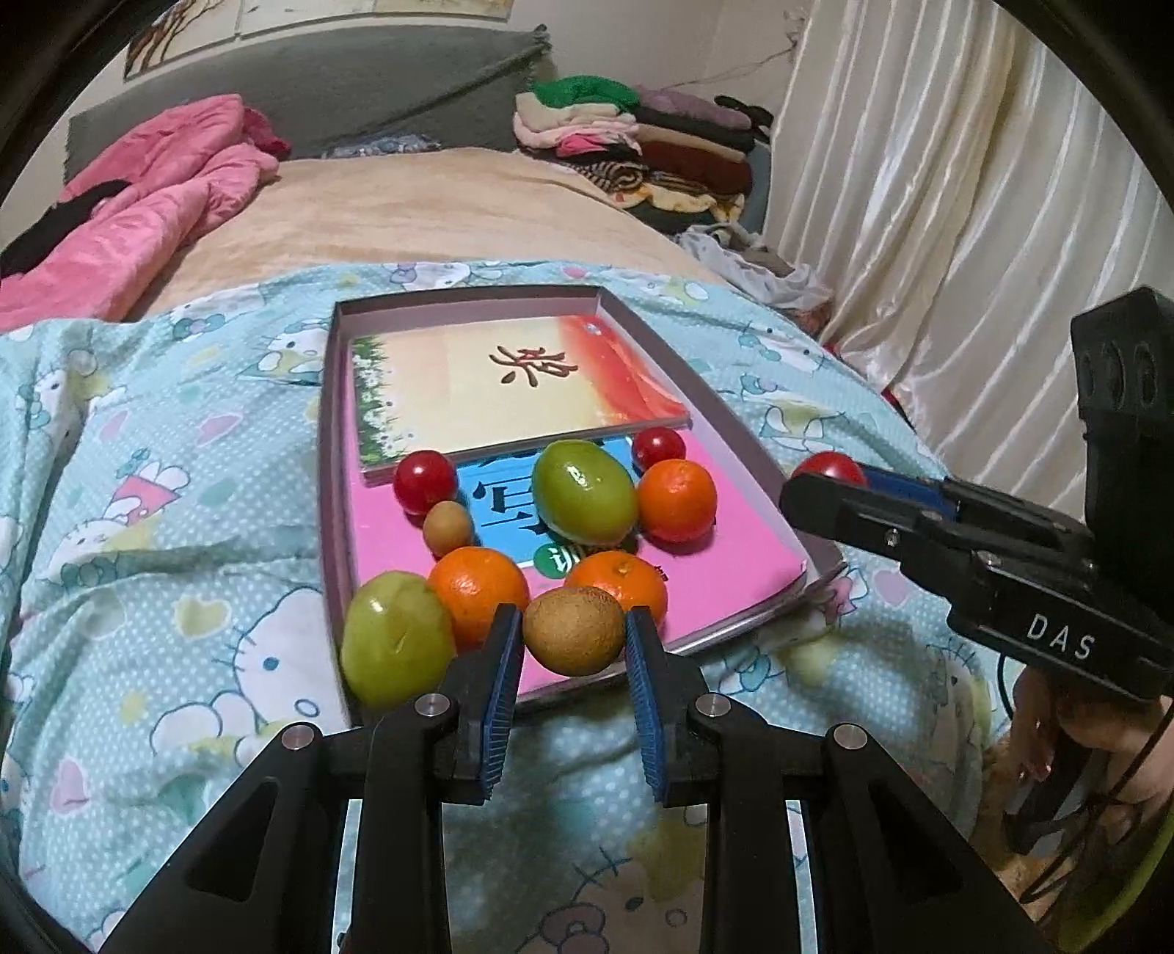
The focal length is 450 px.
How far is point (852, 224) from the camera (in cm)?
117.8
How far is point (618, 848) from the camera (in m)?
0.130
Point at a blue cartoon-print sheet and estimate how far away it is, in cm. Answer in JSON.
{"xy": [193, 435], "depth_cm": 19.9}
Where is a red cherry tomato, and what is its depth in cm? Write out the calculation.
Pixel: (425, 478)
Opposite edges: (396, 496), (451, 463)
Apparent size = √((451 − 396)² + (496 − 463)²) = 64 px
Real size ≈ 2.9 cm
Depth = focal length × real size / apparent size = 450 × 2.9 / 64 = 20.4 cm
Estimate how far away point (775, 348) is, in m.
0.426
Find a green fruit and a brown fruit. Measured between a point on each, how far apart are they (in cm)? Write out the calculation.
Green fruit: pixel (585, 494), depth ≈ 19.5 cm
Brown fruit: pixel (572, 627), depth ≈ 10.9 cm
Gap in the image plane ≈ 3.4 cm
Depth gap = 19.5 − 10.9 = 8.6 cm
Total distance = √(gap in the image plane² + depth gap²) = √(3.4² + 8.6²) = 9.2 cm
